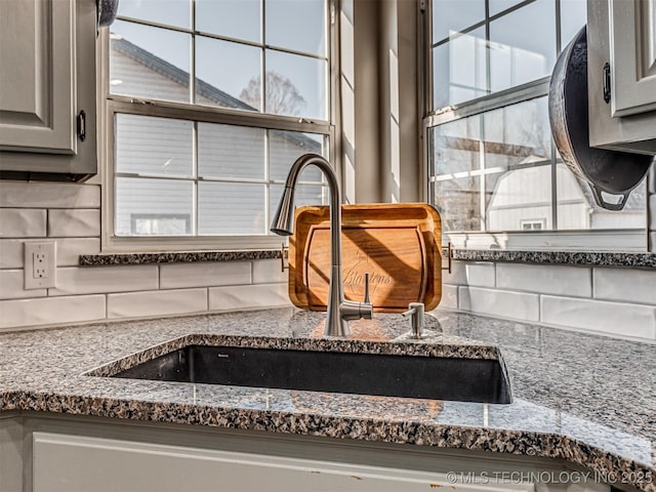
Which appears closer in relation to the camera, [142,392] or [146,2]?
[142,392]

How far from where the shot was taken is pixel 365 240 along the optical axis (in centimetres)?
156

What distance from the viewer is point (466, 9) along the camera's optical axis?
1737mm

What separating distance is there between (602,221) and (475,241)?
1.35 ft

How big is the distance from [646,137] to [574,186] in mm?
532

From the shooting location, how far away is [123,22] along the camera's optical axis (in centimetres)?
160

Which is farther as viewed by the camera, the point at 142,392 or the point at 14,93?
the point at 14,93

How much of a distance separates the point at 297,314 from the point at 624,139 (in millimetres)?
1000

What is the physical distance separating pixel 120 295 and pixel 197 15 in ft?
3.08

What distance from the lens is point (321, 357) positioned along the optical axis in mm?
1254

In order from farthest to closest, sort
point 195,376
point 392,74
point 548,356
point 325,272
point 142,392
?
point 392,74, point 325,272, point 195,376, point 548,356, point 142,392

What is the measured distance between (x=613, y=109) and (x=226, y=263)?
3.79ft

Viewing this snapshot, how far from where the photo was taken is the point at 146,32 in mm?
1642

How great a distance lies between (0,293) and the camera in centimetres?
137

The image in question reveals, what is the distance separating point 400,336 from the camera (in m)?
1.25

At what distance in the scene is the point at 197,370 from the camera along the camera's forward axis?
4.33ft

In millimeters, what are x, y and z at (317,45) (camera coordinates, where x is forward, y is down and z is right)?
(1944, -743, -40)

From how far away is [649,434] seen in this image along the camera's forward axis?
0.66 m

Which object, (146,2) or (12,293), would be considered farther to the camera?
(146,2)

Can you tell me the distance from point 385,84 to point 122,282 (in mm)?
1135

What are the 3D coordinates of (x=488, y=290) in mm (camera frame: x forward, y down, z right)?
(1573, 134, 481)

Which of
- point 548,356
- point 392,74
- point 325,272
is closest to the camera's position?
point 548,356

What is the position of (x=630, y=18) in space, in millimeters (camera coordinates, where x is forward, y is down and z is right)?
(880, -381, 508)
